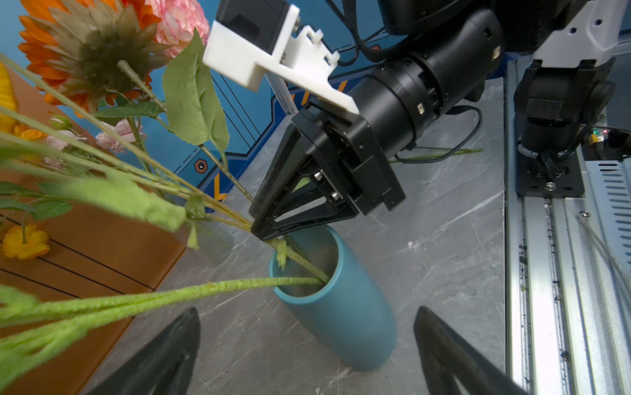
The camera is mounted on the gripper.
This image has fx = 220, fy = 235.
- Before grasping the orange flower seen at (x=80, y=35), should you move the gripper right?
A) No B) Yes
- A) No
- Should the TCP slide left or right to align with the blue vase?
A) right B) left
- A) right
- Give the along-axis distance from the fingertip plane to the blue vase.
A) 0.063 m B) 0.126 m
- A) 0.063 m
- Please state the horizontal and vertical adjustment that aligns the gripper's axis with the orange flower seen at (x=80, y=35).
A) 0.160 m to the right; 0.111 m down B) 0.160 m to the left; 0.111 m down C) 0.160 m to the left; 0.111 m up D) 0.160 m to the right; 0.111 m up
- C) 0.160 m to the left; 0.111 m up
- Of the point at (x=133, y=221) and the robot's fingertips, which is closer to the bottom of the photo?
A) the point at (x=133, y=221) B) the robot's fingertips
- B) the robot's fingertips
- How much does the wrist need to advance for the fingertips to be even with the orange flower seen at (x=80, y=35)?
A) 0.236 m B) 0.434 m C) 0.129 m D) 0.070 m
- C) 0.129 m
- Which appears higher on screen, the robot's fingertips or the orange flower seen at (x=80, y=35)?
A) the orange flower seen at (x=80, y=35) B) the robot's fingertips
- A) the orange flower seen at (x=80, y=35)
